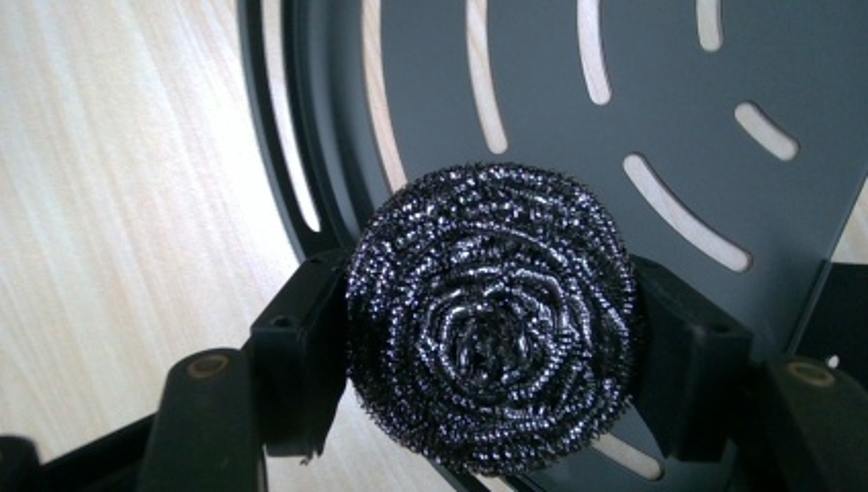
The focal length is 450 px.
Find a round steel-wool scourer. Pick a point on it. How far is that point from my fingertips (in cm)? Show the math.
Where the fingertips would meet: at (468, 271), depth ≈ 11.2 cm
Round steel-wool scourer: at (496, 331), depth ≈ 7.6 cm
Ahead = object depth − fingertip depth = 7.6 − 11.2 = -3.6 cm
Right of the fingertips ≈ 0.2 cm
Down from the fingertips ≈ 0.8 cm
Distance = √(ahead² + right² + down²) = √((-3.6)² + 0.2² + 0.8²) = 3.7 cm
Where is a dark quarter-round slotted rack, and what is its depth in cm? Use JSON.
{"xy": [688, 101], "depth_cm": 15.6}
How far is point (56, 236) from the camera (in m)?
0.19
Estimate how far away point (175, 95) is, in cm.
18.2
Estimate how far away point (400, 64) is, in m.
0.17
